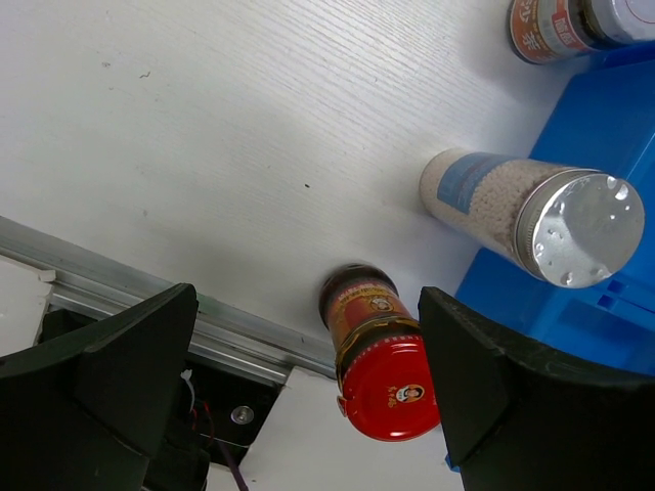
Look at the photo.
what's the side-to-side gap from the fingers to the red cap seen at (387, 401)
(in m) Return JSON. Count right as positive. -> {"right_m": 0.04}
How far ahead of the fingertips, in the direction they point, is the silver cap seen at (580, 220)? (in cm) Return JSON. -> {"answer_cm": 5}
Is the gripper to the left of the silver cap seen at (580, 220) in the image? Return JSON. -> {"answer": true}
